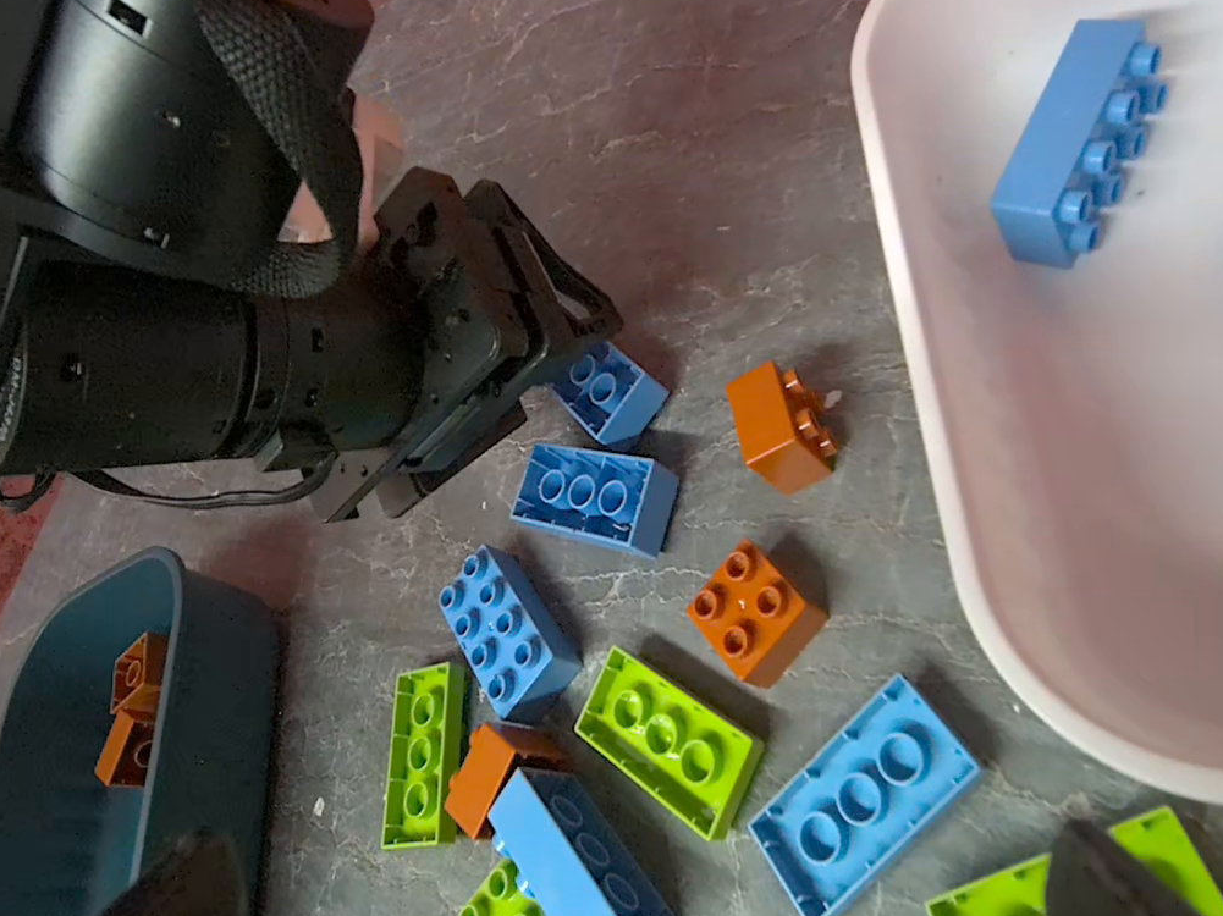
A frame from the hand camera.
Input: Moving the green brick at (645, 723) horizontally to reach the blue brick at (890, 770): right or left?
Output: right
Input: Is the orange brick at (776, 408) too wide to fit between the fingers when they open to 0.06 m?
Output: nope
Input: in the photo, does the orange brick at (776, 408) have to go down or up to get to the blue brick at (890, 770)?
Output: down
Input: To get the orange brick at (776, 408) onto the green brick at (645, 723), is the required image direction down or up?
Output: down
